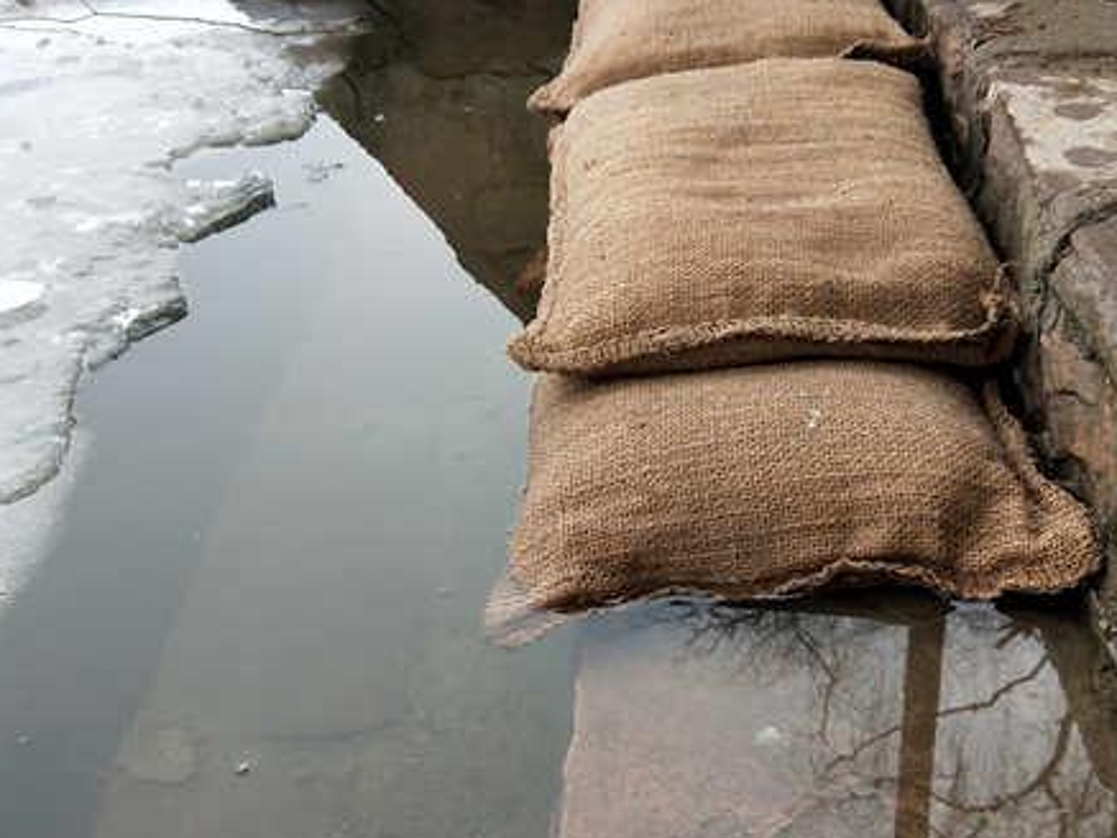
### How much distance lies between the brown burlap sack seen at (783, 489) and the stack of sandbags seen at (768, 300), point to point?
0.6 feet

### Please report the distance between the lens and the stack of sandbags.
6.5 feet

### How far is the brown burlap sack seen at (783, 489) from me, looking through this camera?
6.2 feet

